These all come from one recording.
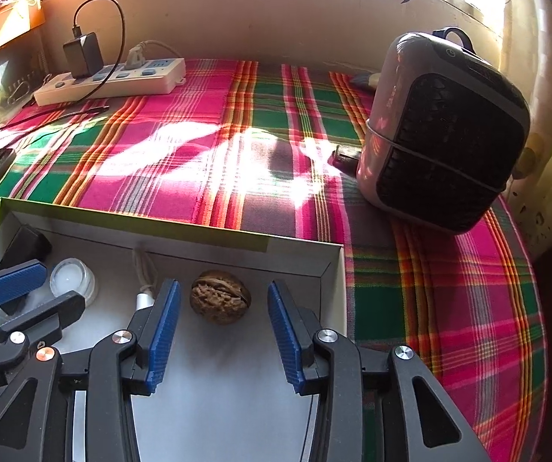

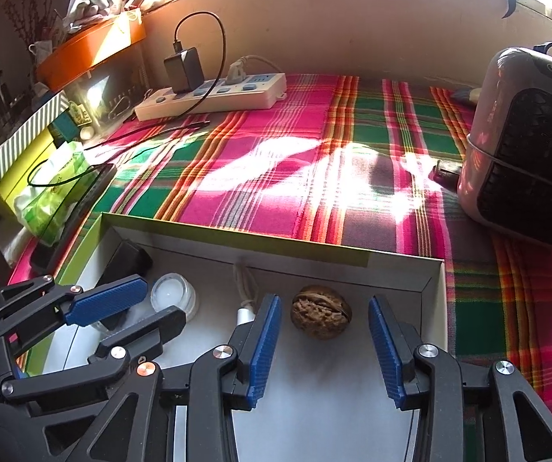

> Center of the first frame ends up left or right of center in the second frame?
right
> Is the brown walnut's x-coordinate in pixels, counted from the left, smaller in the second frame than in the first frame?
no
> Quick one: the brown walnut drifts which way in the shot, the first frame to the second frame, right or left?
right
